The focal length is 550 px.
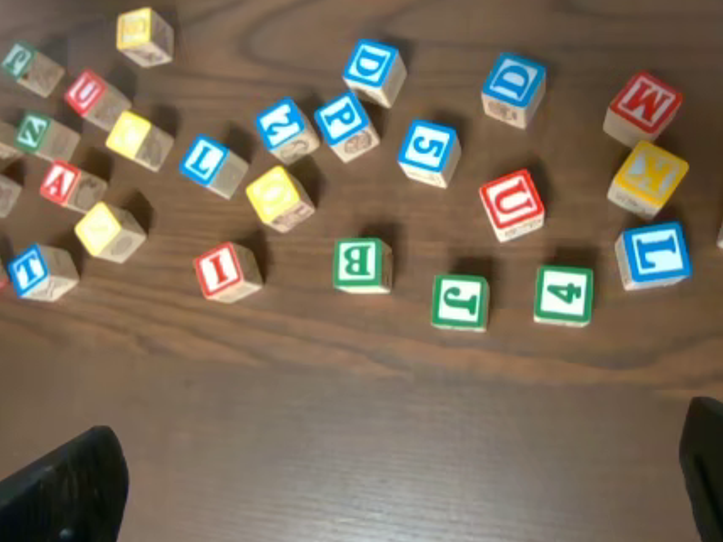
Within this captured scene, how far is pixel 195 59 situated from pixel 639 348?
1.272ft

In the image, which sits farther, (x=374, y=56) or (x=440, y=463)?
(x=374, y=56)

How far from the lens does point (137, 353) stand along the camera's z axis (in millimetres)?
410

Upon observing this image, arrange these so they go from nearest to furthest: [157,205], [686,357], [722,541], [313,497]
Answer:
[722,541] < [686,357] < [313,497] < [157,205]

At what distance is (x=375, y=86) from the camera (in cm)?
35.6

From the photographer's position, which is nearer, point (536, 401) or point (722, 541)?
point (722, 541)

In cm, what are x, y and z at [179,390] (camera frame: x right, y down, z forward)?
(-12.8, 8.5, 39.5)

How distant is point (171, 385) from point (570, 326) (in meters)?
0.274

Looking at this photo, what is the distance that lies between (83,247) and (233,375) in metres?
0.171

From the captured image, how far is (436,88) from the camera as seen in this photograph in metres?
0.376

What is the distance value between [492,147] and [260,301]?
0.189 meters

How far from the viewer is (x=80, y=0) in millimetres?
493

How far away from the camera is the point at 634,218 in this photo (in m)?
0.322

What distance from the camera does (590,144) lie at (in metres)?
0.338

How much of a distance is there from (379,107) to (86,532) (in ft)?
1.119

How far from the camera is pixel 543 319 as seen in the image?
30.8 cm

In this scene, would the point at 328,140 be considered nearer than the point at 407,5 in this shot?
Yes

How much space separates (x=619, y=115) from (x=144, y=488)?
39.4 cm

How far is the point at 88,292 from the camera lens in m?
0.433

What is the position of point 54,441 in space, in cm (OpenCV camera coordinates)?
(-22.8, 12.7, 41.9)

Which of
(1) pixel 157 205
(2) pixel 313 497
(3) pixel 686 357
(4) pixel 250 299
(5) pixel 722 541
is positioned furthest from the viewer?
(1) pixel 157 205

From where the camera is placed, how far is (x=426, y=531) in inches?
12.96

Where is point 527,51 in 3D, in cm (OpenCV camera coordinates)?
(11.3, -14.8, 36.1)
